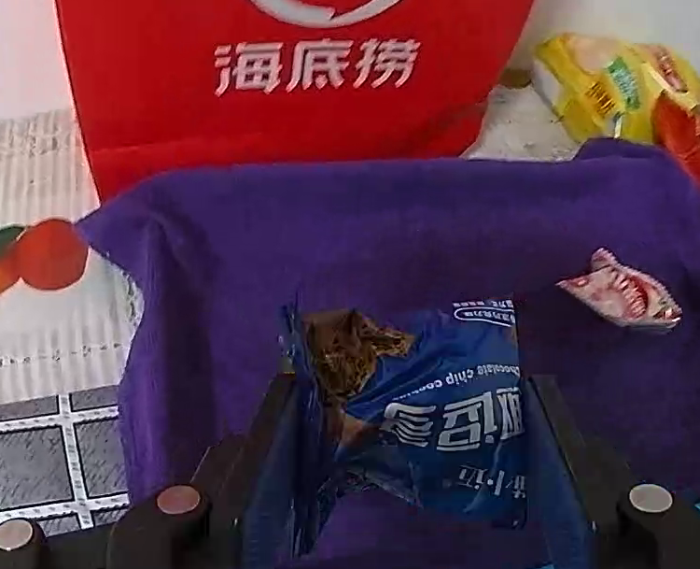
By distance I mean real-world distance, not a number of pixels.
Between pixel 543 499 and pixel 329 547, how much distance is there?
14.4cm

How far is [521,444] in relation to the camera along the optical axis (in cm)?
10.5

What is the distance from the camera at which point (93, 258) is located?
0.280 metres

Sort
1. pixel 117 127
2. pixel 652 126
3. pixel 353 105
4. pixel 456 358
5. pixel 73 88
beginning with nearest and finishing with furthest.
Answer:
pixel 456 358 < pixel 73 88 < pixel 117 127 < pixel 353 105 < pixel 652 126

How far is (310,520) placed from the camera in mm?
112

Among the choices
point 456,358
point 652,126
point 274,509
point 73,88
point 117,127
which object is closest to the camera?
point 274,509

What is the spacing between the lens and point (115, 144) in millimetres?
255

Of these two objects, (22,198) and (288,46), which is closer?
(288,46)

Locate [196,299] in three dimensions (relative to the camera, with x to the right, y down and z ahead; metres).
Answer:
(-0.071, 0.007, 0.260)

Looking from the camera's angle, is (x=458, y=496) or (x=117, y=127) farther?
(x=117, y=127)

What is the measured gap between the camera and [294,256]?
288mm

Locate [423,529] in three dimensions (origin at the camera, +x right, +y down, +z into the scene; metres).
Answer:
(0.028, 0.102, 0.221)

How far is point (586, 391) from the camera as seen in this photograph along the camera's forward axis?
270 millimetres

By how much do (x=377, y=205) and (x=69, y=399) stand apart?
182mm

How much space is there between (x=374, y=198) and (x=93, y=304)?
0.154m

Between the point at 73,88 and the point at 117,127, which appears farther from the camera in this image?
the point at 117,127

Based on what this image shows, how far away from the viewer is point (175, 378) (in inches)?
8.70

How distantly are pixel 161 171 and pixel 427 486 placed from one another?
219 mm

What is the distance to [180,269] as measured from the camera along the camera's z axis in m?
0.254

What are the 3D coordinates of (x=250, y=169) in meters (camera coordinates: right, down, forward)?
(-0.050, -0.056, 0.279)

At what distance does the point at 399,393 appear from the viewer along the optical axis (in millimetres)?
110

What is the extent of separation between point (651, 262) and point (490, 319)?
0.856 feet

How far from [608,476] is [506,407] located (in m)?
0.031
